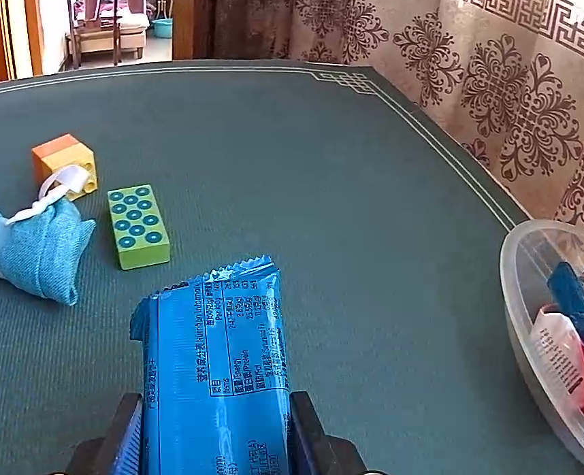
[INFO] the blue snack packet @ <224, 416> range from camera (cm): 10
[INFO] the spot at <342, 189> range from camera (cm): 32
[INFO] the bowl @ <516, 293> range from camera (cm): 22
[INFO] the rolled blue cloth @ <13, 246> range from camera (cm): 18
